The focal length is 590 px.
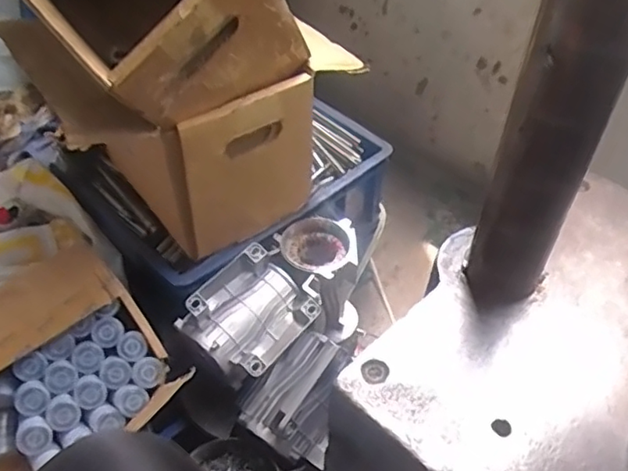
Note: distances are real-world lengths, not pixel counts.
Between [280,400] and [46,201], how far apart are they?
1.521 feet

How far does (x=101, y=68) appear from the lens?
56.6 centimetres

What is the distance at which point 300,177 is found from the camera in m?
0.784

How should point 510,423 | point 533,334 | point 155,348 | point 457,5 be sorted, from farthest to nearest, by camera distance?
point 457,5 → point 155,348 → point 533,334 → point 510,423

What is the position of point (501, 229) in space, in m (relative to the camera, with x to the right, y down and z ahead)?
(0.153, -0.005, 0.483)

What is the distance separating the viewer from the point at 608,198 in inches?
24.02

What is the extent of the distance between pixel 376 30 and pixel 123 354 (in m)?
0.876

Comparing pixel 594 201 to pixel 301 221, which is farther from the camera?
pixel 301 221

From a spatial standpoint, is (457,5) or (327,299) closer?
(327,299)

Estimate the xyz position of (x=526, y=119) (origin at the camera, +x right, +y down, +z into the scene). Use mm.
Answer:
(145, -79, 406)

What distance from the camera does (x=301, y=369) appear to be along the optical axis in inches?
27.87

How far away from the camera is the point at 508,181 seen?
0.454 metres

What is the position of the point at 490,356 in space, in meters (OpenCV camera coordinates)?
(0.144, 0.099, 0.484)

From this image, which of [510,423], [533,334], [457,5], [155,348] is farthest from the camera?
[457,5]

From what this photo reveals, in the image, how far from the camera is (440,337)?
0.495 m

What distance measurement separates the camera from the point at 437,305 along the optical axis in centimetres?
51.7

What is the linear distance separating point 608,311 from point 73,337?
0.572 meters

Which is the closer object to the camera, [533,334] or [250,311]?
[533,334]

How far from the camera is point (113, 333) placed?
0.715m

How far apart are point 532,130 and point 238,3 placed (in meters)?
0.298

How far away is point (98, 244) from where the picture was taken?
857 millimetres

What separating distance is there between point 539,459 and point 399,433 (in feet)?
0.329

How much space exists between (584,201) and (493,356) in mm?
220
